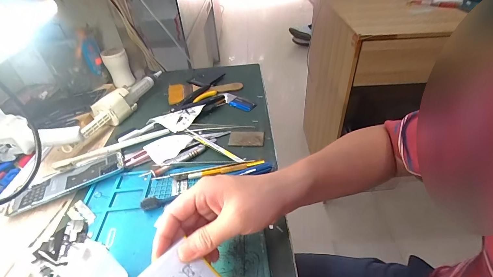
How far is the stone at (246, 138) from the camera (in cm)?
45.1
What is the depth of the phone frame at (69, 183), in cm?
39.7
